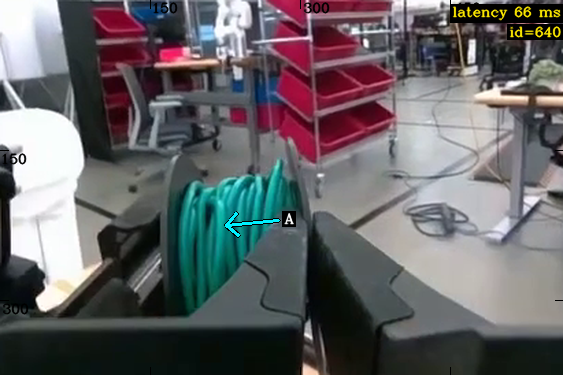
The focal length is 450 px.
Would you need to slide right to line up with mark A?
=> No.
